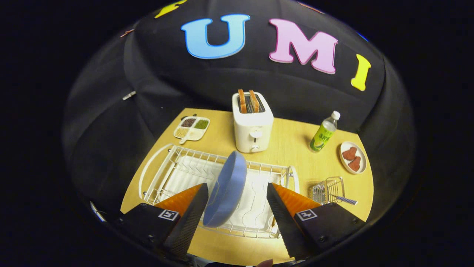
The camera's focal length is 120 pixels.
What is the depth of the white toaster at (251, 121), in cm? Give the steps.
Physical span ≈ 11.3 cm
Edge pixels: (234, 123), (273, 120)
Span in the image = √((273 - 234)² + (123 - 120)²) = 39 px
Depth = focal length · physical span / span in the image = 120 · 11.3 / 39 = 34.8 cm
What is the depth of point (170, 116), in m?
0.758
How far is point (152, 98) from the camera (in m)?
0.608
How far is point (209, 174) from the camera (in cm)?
36.2
